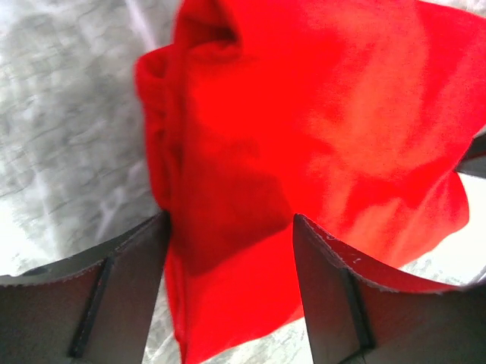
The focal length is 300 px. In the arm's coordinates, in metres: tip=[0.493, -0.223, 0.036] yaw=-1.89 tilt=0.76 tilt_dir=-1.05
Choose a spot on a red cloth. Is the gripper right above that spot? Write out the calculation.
Red cloth: at (336, 113)
Where the gripper would land: (230, 219)
Gap right in the image ≈ 0.069 m
Gap up in the image ≈ 0.049 m
Image right, in the arm's axes = (cos(yaw), sin(yaw)) = (cos(-1.89), sin(-1.89)) = (-0.314, -0.949)
Image up, in the arm's axes = (-sin(yaw), cos(yaw)) = (0.949, -0.314)
Move = gap right * image right + gap up * image up = 0.069 * (-0.314, -0.949) + 0.049 * (0.949, -0.314) = (0.025, -0.081) m
New position = tip + move = (0.493, -0.223) + (0.025, -0.081) = (0.518, -0.304) m
Distance to move = sqrt(0.025^2 + (-0.081)^2) = 0.085 m
Lined up (within 0.02 m)? 0.085 >= 0.02, so no
